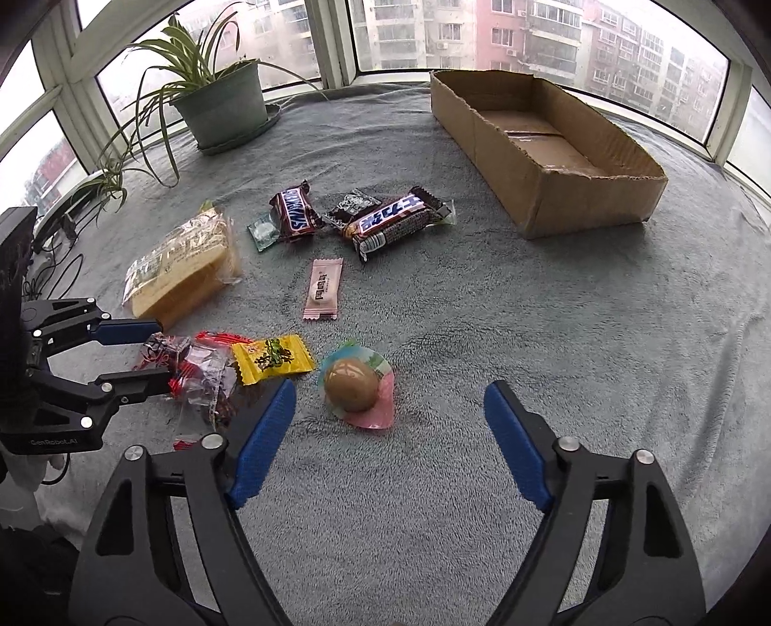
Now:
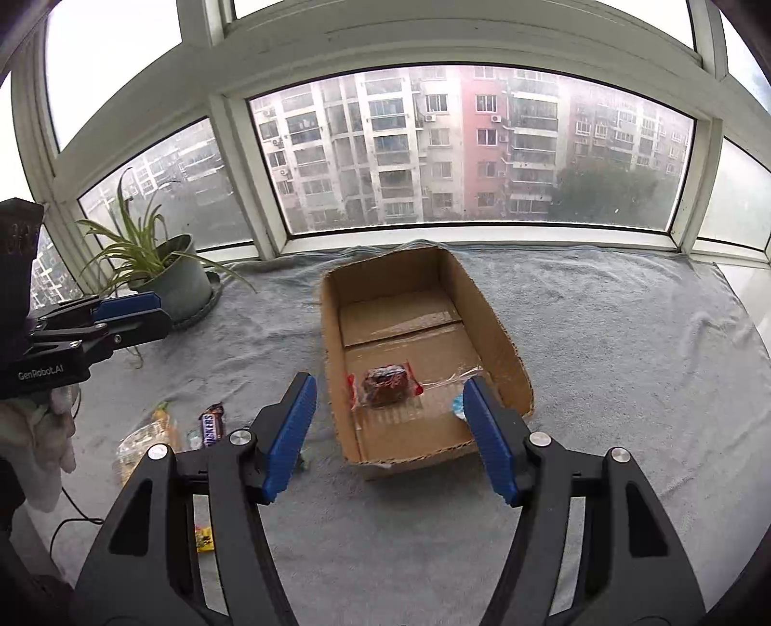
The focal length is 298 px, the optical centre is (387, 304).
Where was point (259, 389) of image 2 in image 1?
[357, 167]
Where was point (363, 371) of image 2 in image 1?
hidden
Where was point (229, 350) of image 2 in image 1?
[304, 147]
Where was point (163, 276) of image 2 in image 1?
[226, 81]
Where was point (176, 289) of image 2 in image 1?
[234, 97]
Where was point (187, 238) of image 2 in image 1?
[247, 64]
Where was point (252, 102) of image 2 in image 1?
out of view
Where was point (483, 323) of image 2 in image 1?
[590, 127]
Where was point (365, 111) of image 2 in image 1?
out of view
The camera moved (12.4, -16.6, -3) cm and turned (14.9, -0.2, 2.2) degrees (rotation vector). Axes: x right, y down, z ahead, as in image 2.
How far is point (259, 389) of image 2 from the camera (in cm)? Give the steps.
Same point in image 1: (357, 167)
Lens distortion: too large to triangulate
Depth by eye ≈ 33.1 cm
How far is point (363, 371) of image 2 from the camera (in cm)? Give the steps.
Same point in image 1: hidden, so can't triangulate
Depth by eye ≈ 33.2 cm
